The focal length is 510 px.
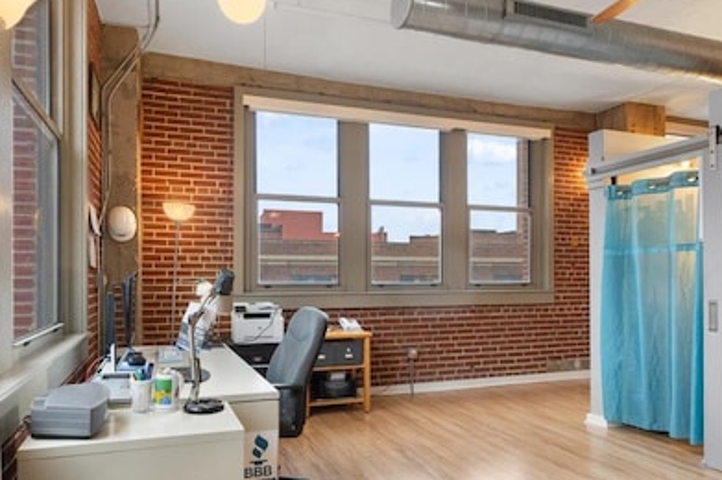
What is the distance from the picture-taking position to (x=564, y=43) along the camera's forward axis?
136 inches

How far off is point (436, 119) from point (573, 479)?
361 centimetres

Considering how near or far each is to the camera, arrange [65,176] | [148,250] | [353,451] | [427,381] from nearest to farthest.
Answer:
[65,176] < [353,451] < [148,250] < [427,381]

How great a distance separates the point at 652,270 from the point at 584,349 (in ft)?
7.98

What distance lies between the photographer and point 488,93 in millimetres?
5503

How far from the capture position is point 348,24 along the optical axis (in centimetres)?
394

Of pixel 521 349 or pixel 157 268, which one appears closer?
pixel 157 268

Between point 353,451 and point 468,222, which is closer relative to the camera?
point 353,451

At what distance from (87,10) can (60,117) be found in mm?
818

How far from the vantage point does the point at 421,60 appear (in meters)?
4.63

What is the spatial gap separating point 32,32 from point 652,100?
5.82 metres

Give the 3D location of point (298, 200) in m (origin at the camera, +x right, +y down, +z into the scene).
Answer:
(-0.62, -0.37, 4.97)

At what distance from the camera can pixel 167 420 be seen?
1.63 metres

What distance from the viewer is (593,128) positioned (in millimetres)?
6288

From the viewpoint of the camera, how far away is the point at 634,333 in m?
4.01

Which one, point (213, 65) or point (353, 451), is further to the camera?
point (213, 65)

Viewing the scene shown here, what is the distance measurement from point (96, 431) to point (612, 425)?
3.90 m

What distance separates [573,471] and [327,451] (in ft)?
5.10

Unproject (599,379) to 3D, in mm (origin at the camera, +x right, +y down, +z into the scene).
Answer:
(1892, 1131, 4171)

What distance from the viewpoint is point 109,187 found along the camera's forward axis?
12.3 ft

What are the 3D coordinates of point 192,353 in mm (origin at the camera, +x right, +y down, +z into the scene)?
(-652, 441, 1907)

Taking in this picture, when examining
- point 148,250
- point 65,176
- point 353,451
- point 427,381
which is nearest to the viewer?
point 65,176

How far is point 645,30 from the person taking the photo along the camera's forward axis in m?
3.65
